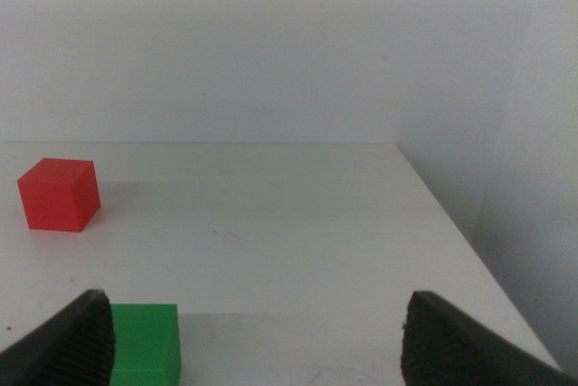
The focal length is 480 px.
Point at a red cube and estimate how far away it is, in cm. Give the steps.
Location: (57, 193)
Edge pixels: (20, 193), (100, 197)
Apparent span = √((100 - 20)² + (197 - 193)²) = 80 px
Physical span ≈ 7.3 cm
Distance from the camera = focal length × physical span / apparent span = 480 × 7.3 / 80 = 43.8 cm
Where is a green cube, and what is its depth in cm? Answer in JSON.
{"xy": [147, 343], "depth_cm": 26.5}
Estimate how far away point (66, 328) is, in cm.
9.2
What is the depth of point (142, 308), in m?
0.287
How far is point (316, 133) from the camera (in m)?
0.652
